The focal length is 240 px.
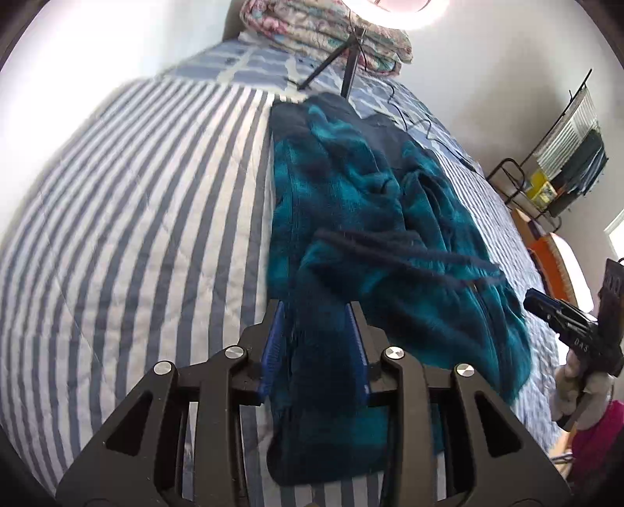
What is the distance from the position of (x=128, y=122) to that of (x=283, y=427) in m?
0.378

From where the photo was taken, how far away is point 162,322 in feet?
0.447

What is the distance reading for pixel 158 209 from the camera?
7.07 inches

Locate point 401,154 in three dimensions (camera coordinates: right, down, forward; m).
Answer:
(0.146, -0.153, 0.349)

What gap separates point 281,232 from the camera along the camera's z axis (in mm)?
186

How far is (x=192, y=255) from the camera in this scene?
17.1cm

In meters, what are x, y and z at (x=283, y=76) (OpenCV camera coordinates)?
(-0.072, -0.435, 0.492)

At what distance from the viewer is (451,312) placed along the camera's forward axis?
6.08 inches

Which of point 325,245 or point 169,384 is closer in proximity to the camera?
point 169,384

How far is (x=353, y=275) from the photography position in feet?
0.502

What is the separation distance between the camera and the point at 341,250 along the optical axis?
15.6cm

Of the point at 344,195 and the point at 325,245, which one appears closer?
the point at 325,245

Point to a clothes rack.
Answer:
(546, 176)

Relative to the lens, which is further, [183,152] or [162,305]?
[183,152]

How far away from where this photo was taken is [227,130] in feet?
0.891

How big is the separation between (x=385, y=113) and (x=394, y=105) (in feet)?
0.571

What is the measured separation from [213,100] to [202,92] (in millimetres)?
43
